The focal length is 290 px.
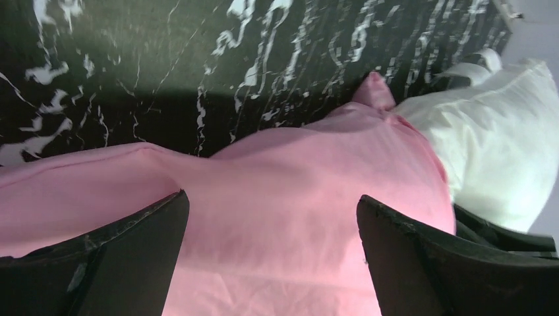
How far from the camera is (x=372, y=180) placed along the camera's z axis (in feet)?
0.688

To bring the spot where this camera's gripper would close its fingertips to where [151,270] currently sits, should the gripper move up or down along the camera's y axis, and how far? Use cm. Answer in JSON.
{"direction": "down", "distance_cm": 2.3}

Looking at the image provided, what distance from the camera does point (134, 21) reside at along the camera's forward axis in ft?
0.647

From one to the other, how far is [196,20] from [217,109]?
77mm

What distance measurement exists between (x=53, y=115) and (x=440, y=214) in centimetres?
30.6

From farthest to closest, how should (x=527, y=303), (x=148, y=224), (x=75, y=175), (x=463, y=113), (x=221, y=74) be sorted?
1. (x=463, y=113)
2. (x=221, y=74)
3. (x=75, y=175)
4. (x=148, y=224)
5. (x=527, y=303)

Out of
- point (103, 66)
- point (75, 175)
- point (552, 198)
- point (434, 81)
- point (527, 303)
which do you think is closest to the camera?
point (527, 303)

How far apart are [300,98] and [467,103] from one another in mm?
208

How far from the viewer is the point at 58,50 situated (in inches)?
7.03

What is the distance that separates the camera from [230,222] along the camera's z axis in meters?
0.170

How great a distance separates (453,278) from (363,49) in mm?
345

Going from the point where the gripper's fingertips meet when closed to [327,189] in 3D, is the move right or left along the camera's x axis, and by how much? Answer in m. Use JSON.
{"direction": "right", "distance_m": 0.038}

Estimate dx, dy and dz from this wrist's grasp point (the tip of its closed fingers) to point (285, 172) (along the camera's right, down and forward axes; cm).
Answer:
(0.9, -1.0, 3.4)

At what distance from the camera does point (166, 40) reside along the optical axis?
0.705 feet

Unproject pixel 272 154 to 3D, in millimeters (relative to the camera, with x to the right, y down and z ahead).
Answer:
(-1, -4, 185)

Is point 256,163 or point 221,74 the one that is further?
point 221,74

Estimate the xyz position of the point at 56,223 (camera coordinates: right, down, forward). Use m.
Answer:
(-0.122, 0.035, 0.158)

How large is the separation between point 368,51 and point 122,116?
0.984ft

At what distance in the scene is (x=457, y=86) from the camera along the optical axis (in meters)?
0.432

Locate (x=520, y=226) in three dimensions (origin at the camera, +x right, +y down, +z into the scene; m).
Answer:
(0.341, 0.091, 0.389)

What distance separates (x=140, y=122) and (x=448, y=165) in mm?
298

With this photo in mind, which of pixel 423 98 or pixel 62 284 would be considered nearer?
pixel 62 284

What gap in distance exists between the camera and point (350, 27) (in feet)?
1.080

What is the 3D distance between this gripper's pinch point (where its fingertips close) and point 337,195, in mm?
62

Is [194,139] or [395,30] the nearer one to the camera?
[194,139]

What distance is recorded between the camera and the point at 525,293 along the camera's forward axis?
0.166 feet

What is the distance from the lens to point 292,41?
0.287 meters
